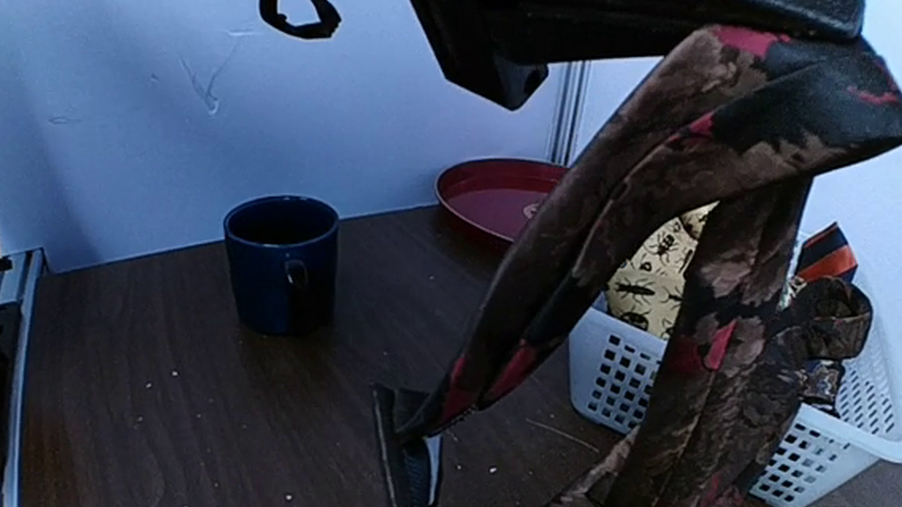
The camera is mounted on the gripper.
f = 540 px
**Check whether the width of the small dark blue mug is under 10 centimetres. True or false?**
True.

**Taking depth into account, what's the distance between the white lattice basket at (825, 449) and the small dark blue mug at (276, 262)?**
~37.3 centimetres.

